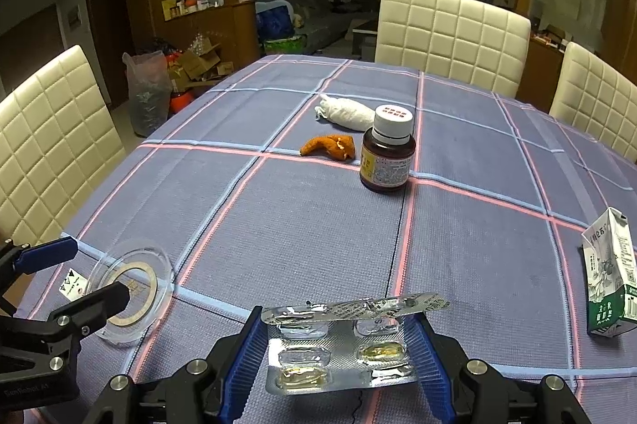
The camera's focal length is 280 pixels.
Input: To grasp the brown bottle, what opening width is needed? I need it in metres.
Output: 0.043 metres.
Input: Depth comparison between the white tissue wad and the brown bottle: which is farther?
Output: The white tissue wad.
